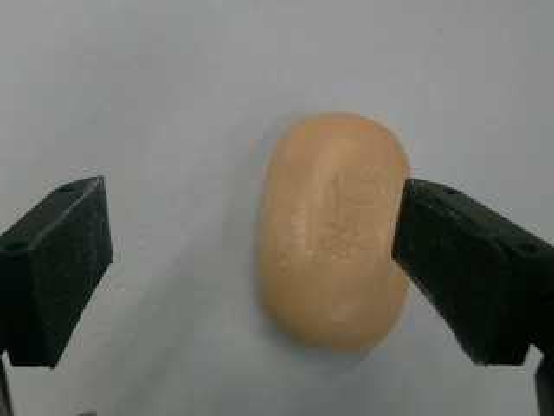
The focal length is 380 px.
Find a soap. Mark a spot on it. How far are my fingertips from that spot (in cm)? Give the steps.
Where the fingertips would meet: pixel (245, 191), depth ≈ 10.8 cm
Soap: pixel (333, 231), depth ≈ 13.2 cm
Forward = object depth − fingertip depth = 13.2 − 10.8 = 2.4 cm
Right of the fingertips ≈ 3.2 cm
Down from the fingertips ≈ 1.3 cm
Straight-line distance = √(forward² + right² + down²) = √(2.4² + 3.2² + 1.3²) = 4.2 cm
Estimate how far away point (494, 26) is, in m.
0.179
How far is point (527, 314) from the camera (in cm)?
7.0
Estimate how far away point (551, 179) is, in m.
0.164
